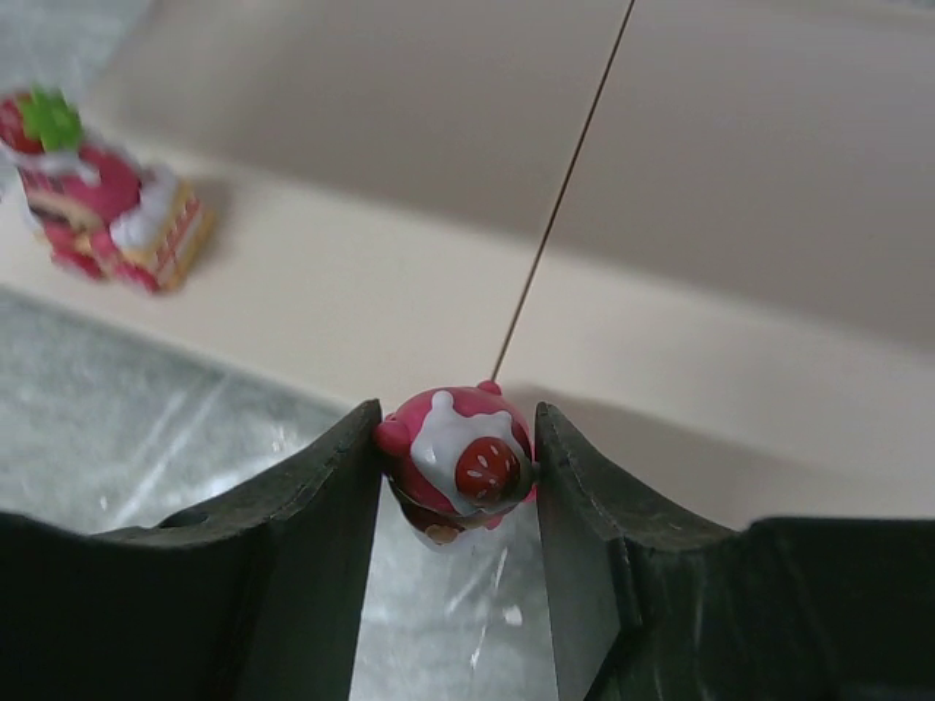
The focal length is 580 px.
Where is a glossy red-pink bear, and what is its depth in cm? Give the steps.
Location: (459, 446)
Edge pixels: (390, 484), (529, 434)
Span in pixels = sqrt((529 - 390)^2 + (484 - 434)^2) = 148 px
Physical span: about 3.3 cm
Depth = focal length * physical span / span in pixels = 580 * 3.3 / 148 = 12.9 cm
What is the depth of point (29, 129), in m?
0.171
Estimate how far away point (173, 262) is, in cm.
21.9
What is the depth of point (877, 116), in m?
0.232
